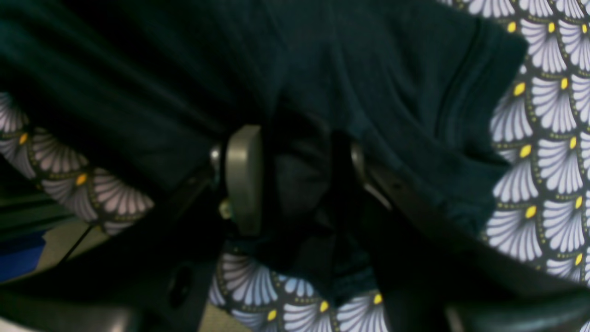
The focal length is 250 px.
Kindly provide the distance between point 577,196 and point 522,49. I need it in mm. Roughly is fine. Answer in JSON.
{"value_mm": 72}
Camera-to-point 257,83 range? I need it in mm. Roughly is fine. Answer in JSON.
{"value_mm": 102}
What is the true 3D distance from point 359,103 to point 424,122? I need it in mm. Roughly is fine. Answer in JSON.
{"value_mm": 28}
Figure out whether point 359,103 or point 14,235 is nearer the camera. Answer in JSON.
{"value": "point 359,103"}
Tell me how far into the scene point 522,49 sits, measured from the camera. I need it in mm. Roughly is fine. Answer in JSON.
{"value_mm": 111}
